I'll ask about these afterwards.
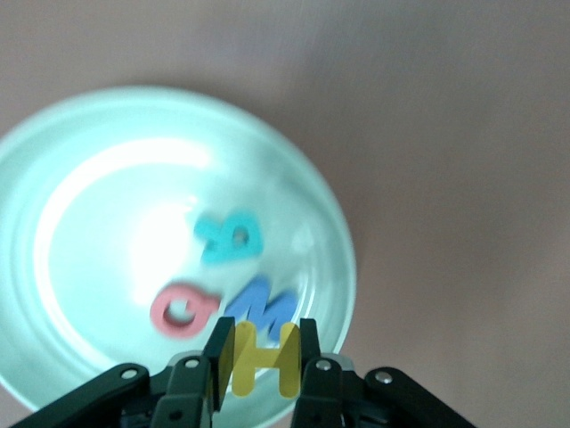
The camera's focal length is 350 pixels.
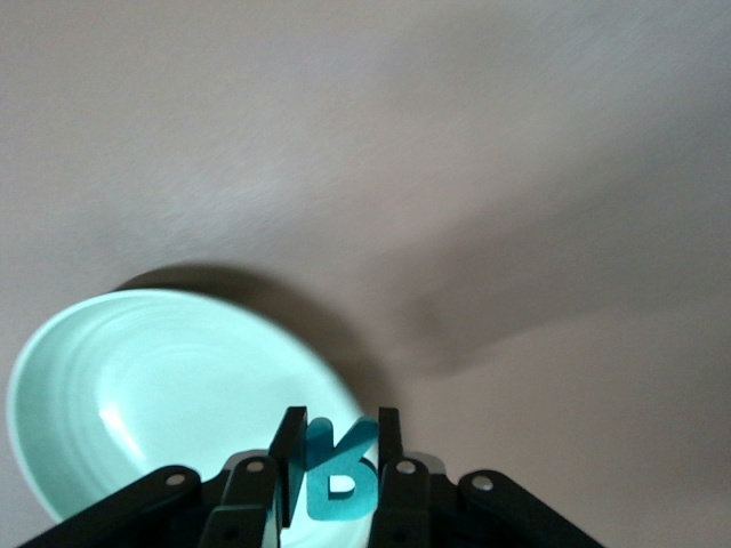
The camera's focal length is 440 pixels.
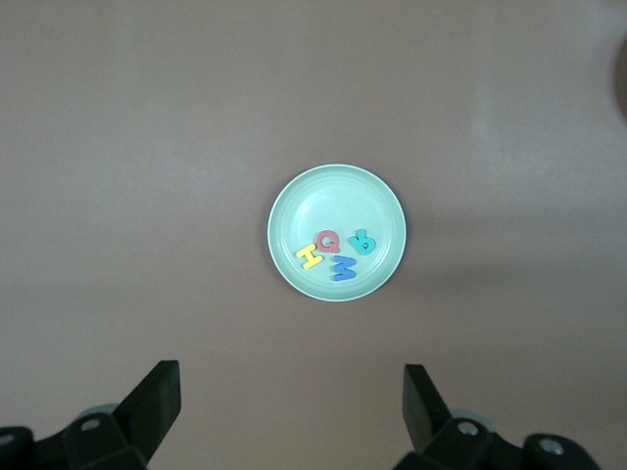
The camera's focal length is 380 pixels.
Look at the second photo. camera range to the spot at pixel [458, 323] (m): 0.213
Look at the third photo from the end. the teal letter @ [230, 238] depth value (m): 0.186
